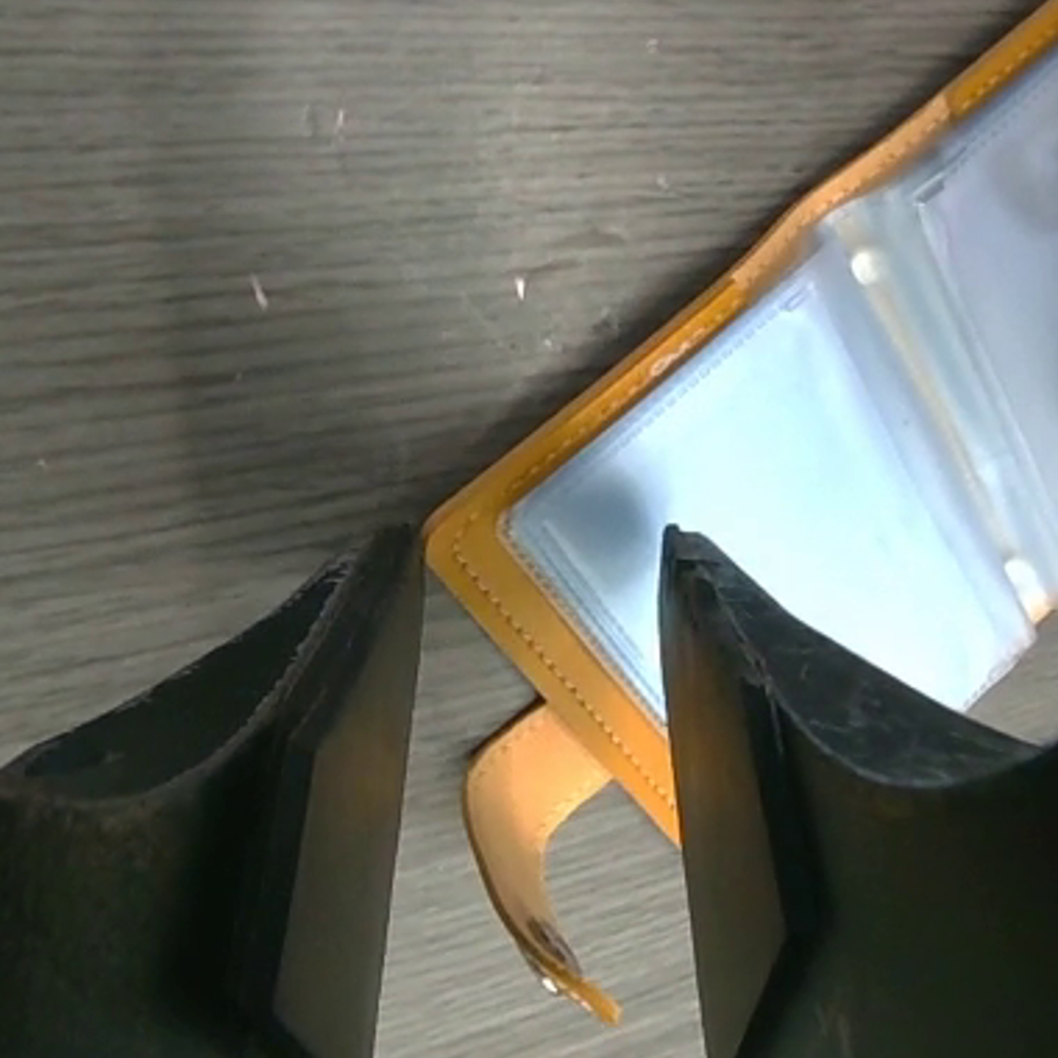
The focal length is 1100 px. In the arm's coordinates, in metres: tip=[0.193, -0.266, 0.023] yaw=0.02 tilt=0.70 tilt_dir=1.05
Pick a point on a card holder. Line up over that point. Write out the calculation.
Card holder: at (917, 391)
Spot straight below the gripper: (521, 547)
Offset right in the image ≈ 0.067 m
Offset up in the image ≈ 0.016 m
Image right, in the arm's axes = (cos(yaw), sin(yaw)) = (cos(0.02), sin(0.02)) = (1.000, 0.020)
Image up, in the arm's axes = (-sin(yaw), cos(yaw)) = (-0.020, 1.000)
Move = offset right · image right + offset up · image up = 0.067 · (1.000, 0.020) + 0.016 · (-0.020, 1.000) = (0.067, 0.017) m
New position = tip + move = (0.193, -0.266) + (0.067, 0.017) = (0.260, -0.249) m
Length of the move = √(0.067² + 0.017²) = 0.069 m
Already lined up (within 0.02 m)? 0.069 ≥ 0.02, so no
